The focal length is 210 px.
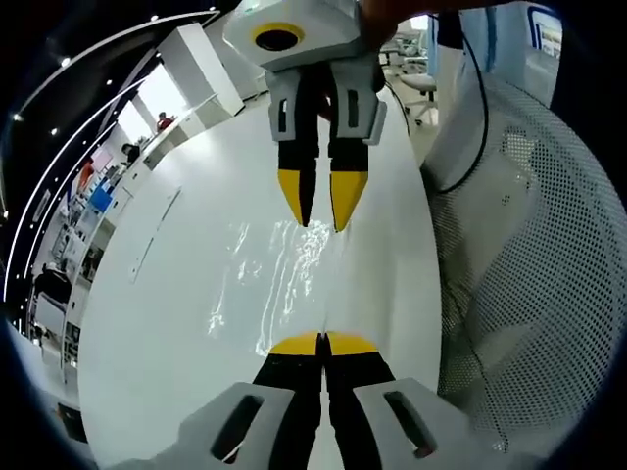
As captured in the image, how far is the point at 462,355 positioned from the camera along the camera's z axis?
13.1 cm

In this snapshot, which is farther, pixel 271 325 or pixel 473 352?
pixel 271 325

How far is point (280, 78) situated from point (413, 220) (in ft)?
0.646

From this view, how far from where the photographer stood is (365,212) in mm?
246

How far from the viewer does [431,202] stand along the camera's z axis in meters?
0.249

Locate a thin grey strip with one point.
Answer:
(155, 235)

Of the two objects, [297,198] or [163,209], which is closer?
[297,198]

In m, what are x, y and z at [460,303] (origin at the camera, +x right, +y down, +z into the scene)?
(0.143, 0.068, 0.163)

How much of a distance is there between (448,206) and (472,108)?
0.129 meters

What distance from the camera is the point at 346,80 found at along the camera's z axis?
10.6 centimetres

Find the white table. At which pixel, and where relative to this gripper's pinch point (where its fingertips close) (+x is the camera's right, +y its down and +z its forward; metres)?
(176, 323), offset (-0.209, 0.082, 0.110)

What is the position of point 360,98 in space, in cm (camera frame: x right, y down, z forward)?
(2.7, -8.7, 10.9)

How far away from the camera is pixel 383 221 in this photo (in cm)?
23.1

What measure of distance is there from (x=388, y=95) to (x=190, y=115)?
3.620m

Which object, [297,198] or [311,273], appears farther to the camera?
[311,273]

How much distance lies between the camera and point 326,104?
14.8 centimetres

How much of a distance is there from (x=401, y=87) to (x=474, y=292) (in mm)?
2977

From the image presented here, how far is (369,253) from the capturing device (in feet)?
0.703

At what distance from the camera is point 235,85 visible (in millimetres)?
3724

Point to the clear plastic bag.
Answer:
(284, 279)
